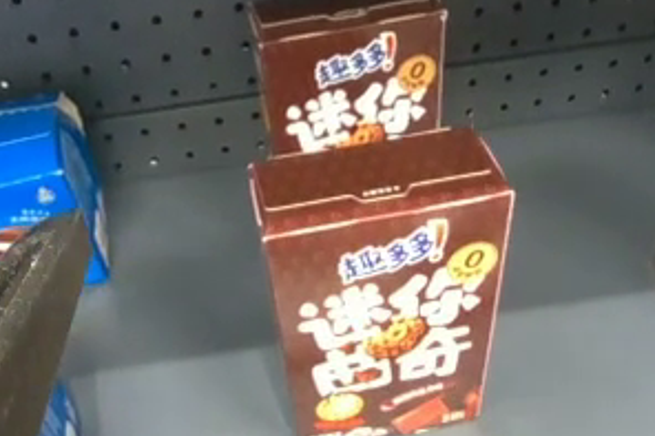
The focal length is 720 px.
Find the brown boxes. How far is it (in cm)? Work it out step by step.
Location: (381, 282)
Opposite edges: (275, 309), (503, 267)
Size in the image = sqrt((503 - 275)^2 + (309 - 267)^2) = 232 px
Physical size: about 9.6 cm
Distance = focal length * physical size / size in the image = 720 * 9.6 / 232 = 29.8 cm
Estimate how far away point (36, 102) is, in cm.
44.6
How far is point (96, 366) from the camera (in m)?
0.400
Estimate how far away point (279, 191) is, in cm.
28.3
